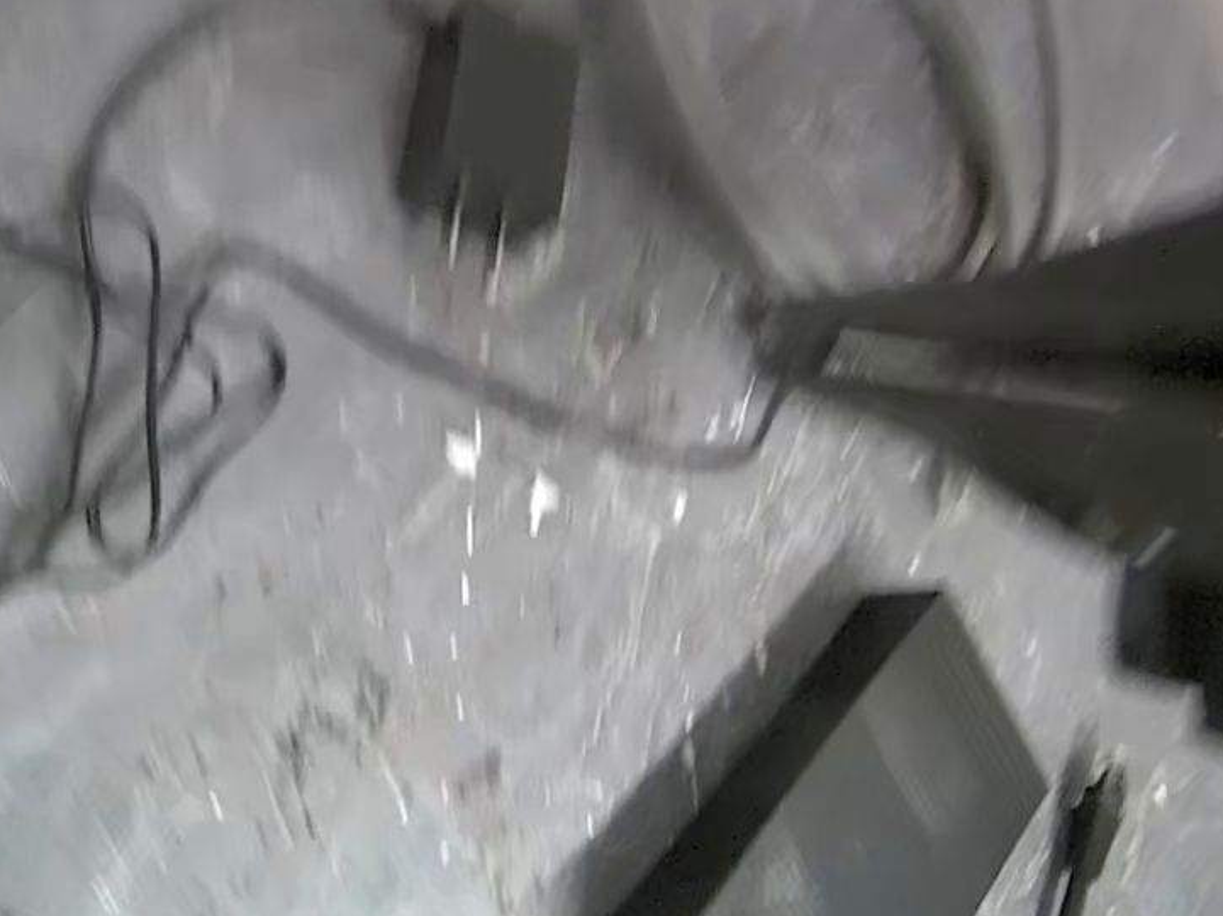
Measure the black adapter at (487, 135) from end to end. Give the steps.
Real size ≈ 5.3 cm
Opposite edges: (473, 234), (506, 13)
Apparent size = sqrt((506 - 473)^2 + (234 - 13)^2) = 223 px
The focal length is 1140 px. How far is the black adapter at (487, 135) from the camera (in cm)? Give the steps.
Distance from the camera = focal length * real size / apparent size = 1140 * 5.3 / 223 = 27.1 cm
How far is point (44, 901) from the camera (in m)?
0.207
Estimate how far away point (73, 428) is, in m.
0.228
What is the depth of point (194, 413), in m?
0.243
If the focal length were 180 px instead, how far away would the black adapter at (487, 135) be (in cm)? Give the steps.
Distance from the camera = focal length * real size / apparent size = 180 * 5.3 / 223 = 4.3 cm
